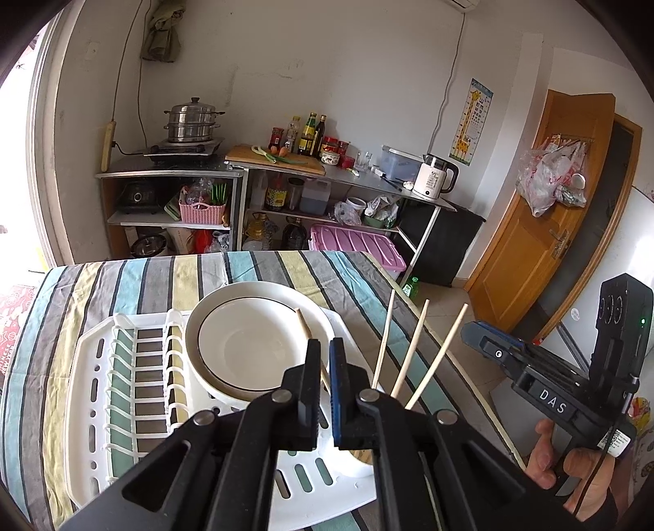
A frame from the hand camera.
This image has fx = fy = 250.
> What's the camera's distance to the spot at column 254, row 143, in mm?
The spot at column 254, row 143 sits about 1246 mm away.
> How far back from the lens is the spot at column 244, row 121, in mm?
Estimated at 1157 mm.
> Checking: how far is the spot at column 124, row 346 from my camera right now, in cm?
Its depth is about 23.6 cm.
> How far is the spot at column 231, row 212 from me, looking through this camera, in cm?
Somewhere near 105.4 cm.
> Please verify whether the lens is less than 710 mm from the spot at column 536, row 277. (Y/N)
N
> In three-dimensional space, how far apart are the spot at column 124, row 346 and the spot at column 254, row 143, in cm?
The distance is about 133.6 cm.
